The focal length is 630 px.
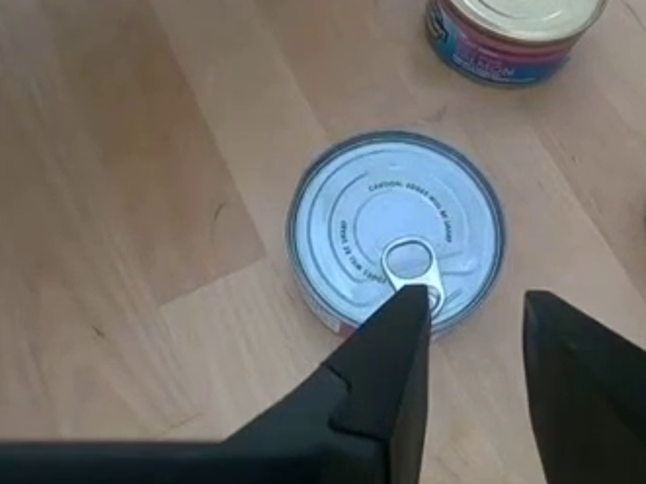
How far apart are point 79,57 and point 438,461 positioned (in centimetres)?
23.6

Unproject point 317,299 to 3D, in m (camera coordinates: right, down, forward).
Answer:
(-0.001, 0.021, 0.236)

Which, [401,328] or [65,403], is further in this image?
[65,403]

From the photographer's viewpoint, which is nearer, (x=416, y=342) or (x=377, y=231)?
(x=416, y=342)

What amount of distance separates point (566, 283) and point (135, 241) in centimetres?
18.3

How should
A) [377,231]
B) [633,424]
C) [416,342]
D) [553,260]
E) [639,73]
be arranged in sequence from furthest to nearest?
[639,73] > [553,260] > [377,231] > [416,342] > [633,424]

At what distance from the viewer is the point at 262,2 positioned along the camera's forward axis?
0.316 m

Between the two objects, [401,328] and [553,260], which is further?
[553,260]

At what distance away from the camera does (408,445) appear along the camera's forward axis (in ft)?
0.240

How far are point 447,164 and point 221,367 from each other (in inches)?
4.67

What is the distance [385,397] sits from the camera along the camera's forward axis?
0.223 feet

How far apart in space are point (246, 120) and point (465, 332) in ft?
0.445

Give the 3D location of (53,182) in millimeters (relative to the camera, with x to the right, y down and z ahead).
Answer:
(-110, -25, 281)

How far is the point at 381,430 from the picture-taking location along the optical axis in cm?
6.1

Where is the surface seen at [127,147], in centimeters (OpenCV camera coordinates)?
(-8.3, -4.2, 28.8)

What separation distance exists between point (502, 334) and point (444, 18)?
14.5cm

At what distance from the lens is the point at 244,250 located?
27.2cm

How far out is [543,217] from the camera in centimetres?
27.7

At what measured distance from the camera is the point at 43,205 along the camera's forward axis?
27.8 centimetres

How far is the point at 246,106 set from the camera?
0.969 ft

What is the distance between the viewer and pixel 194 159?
286 mm

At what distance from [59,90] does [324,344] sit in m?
0.164

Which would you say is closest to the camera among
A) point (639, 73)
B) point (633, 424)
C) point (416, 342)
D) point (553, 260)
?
point (633, 424)
